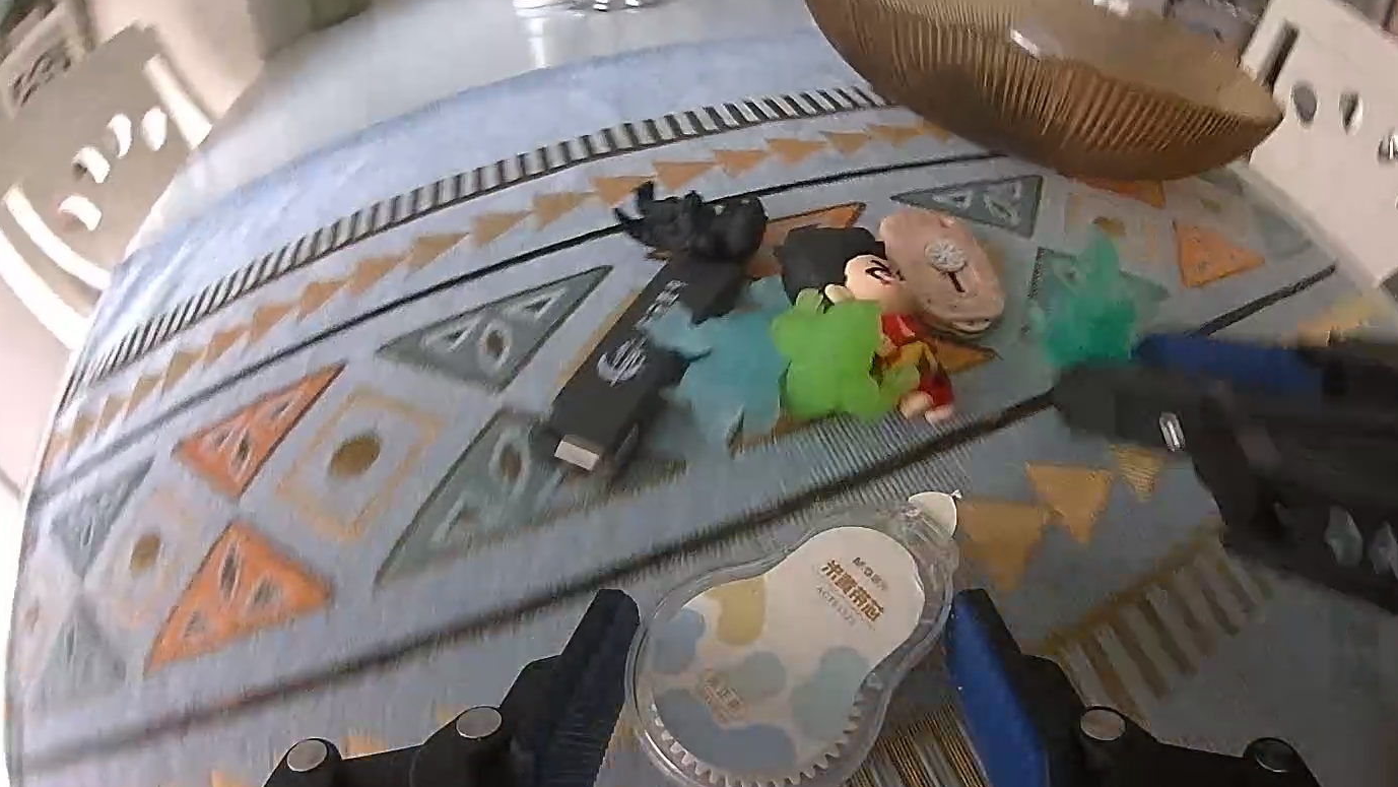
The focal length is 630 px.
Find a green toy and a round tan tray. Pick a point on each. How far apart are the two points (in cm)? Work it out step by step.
Green toy: at (830, 341), depth ≈ 13.6 cm
Round tan tray: at (1005, 57), depth ≈ 17.6 cm
Gap across the image ≈ 12.8 cm
Depth gap = 17.6 - 13.6 = 4.0 cm
Straight-line distance = sqrt(gap across the image^2 + depth gap^2) = sqrt(12.8^2 + 4.0^2) = 13.4 cm
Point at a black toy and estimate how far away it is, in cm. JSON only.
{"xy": [678, 226], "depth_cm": 18.6}
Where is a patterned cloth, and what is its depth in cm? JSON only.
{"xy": [300, 520], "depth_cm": 13.6}
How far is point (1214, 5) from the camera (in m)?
2.489
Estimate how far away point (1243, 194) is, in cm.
28.5
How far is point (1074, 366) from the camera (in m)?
0.141
